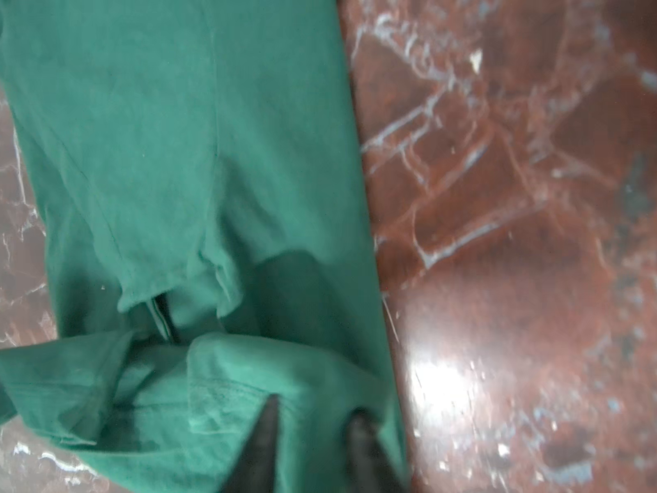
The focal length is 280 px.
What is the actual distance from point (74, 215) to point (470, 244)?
0.831 ft

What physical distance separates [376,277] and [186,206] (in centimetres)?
10.9

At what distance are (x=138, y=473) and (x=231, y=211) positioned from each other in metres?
0.158

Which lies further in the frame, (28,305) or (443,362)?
(28,305)

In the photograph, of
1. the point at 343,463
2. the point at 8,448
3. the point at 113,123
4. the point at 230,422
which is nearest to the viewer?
the point at 343,463

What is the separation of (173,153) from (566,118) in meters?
0.177

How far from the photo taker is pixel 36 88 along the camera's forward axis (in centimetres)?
17.4

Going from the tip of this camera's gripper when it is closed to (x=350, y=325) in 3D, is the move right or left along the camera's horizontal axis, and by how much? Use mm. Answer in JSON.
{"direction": "right", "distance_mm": 18}

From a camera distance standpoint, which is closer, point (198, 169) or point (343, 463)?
point (343, 463)

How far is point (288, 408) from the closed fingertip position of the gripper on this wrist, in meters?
0.007

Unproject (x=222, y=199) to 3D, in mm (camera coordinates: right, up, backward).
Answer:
(-54, 22, -137)

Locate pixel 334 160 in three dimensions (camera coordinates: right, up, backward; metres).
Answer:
(0.002, 0.037, -0.129)

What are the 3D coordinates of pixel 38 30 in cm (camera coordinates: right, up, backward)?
(-18.7, 13.0, -16.6)

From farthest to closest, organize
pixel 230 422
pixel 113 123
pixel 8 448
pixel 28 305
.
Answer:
1. pixel 8 448
2. pixel 28 305
3. pixel 113 123
4. pixel 230 422

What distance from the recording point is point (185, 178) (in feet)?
0.488

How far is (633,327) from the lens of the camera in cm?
11.2

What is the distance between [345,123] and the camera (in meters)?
0.127

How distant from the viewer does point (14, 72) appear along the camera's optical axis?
178mm

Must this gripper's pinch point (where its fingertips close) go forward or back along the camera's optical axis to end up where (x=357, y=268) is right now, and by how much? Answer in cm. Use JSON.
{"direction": "forward", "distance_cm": 4.0}

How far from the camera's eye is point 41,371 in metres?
0.151

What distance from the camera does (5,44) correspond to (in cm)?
17.6

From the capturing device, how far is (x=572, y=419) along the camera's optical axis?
124mm

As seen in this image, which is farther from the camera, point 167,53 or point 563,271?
point 167,53

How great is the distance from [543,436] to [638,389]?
3.8cm

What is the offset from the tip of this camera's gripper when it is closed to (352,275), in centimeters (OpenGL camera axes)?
(1.9, 3.8, -4.0)

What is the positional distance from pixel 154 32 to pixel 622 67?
0.657 feet

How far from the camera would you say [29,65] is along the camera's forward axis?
172 mm
